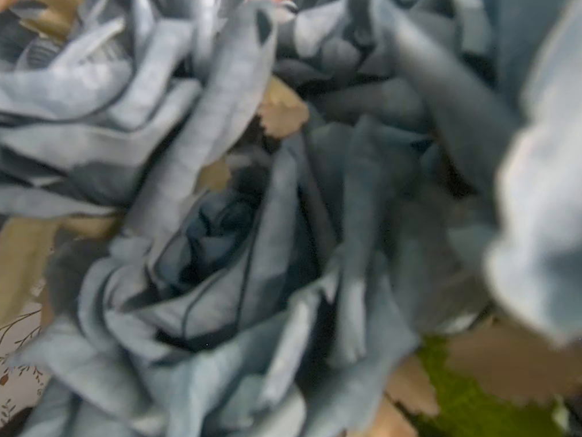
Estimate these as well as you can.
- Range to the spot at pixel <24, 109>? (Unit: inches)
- About 2 in.
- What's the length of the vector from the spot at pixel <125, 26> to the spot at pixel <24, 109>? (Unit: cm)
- About 2 cm.
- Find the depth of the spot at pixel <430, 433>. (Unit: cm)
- About 8 cm.
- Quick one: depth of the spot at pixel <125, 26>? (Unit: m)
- About 0.06 m.
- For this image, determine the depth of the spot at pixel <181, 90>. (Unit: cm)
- About 6 cm.
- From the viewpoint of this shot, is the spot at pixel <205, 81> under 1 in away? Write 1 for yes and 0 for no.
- 0
